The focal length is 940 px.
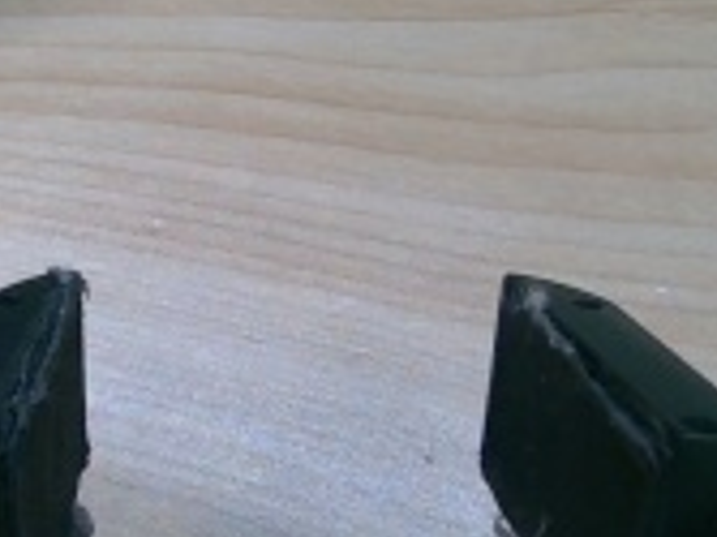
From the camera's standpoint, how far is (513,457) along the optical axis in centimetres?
10.1

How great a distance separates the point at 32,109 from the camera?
0.172 m

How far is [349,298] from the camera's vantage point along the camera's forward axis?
0.152m

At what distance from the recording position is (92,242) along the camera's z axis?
155mm

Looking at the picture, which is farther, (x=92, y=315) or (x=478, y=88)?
(x=478, y=88)

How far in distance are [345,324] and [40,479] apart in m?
0.078

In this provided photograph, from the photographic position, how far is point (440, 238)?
0.528ft

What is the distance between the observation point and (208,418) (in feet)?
0.451

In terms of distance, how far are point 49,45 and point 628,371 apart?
0.464 feet

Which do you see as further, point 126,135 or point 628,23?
point 628,23

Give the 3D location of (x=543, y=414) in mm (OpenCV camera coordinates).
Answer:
(17, 14, 93)

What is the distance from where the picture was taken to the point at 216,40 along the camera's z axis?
187 mm

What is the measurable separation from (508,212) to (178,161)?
58 millimetres

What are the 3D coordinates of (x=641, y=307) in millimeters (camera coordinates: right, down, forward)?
(44, 6, 156)

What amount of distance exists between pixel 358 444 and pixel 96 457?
0.038 metres

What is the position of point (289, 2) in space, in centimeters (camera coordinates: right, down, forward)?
(-1.5, -5.5, 19.5)

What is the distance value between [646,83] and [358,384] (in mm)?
86

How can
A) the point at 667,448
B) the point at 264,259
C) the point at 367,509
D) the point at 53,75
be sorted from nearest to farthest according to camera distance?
the point at 667,448, the point at 367,509, the point at 264,259, the point at 53,75

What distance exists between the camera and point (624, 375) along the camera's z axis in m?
0.082

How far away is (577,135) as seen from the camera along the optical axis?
0.177 metres

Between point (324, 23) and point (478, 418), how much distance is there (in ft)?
0.297

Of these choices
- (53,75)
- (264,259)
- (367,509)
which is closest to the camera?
(367,509)

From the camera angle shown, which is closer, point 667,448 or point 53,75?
point 667,448
